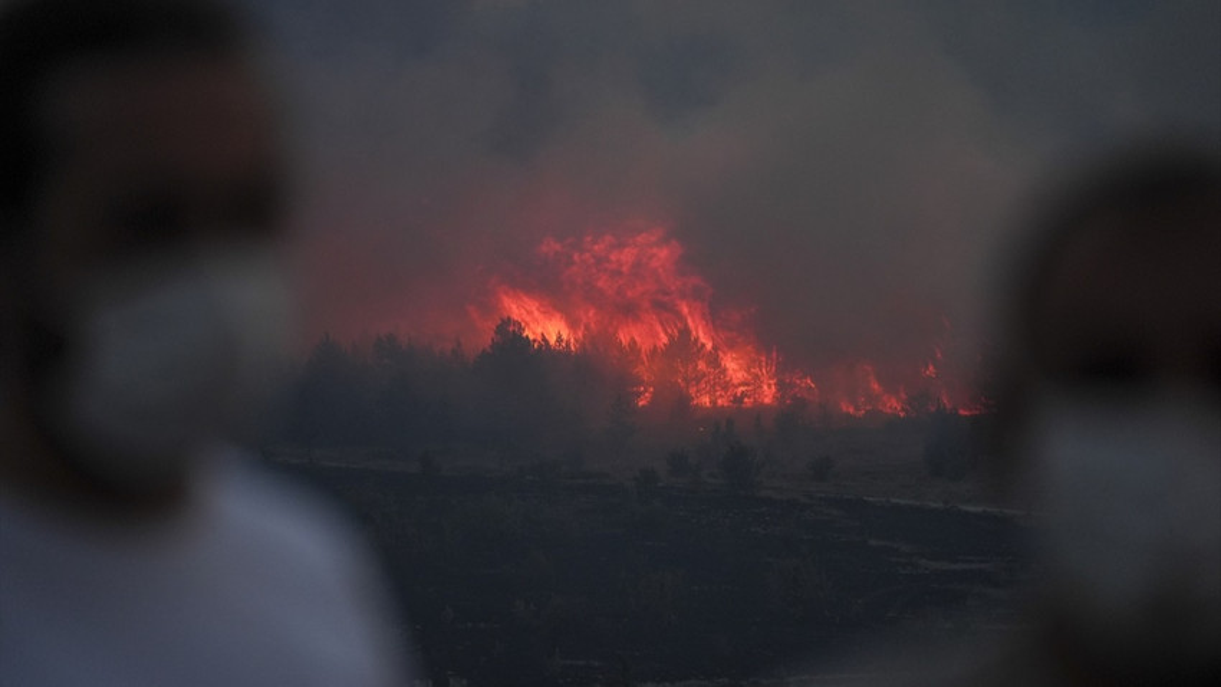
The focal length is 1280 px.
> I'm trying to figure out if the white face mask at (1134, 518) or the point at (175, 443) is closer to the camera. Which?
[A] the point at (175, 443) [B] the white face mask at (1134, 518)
[A]
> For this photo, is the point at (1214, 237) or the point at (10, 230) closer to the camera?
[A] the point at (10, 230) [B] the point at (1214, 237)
[A]
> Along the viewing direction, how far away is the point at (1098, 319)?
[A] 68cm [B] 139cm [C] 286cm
[A]
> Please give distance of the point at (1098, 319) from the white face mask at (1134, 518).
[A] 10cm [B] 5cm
[A]
